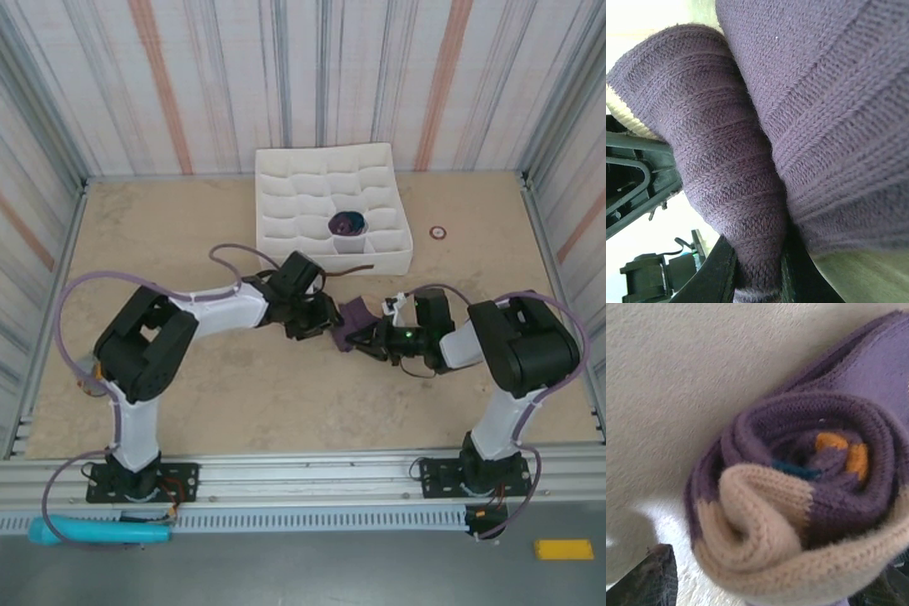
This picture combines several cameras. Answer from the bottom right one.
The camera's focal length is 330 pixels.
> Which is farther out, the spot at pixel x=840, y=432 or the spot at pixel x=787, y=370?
Ranking the spot at pixel x=840, y=432 and the spot at pixel x=787, y=370 by depth, the farther comes out as the spot at pixel x=787, y=370.
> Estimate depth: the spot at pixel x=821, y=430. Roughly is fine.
Along the camera's viewing axis, the spot at pixel x=821, y=430 is 89 millimetres out.
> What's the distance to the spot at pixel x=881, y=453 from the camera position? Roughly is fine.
The spot at pixel x=881, y=453 lies at roughly 79 millimetres from the camera.
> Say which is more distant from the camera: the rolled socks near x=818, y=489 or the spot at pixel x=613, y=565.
For the rolled socks near x=818, y=489 versus the spot at pixel x=613, y=565, the deeper object is the spot at pixel x=613, y=565.
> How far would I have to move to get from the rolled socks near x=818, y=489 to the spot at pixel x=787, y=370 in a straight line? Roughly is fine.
The direct distance between the rolled socks near x=818, y=489 and the spot at pixel x=787, y=370 works out to 53 millimetres.
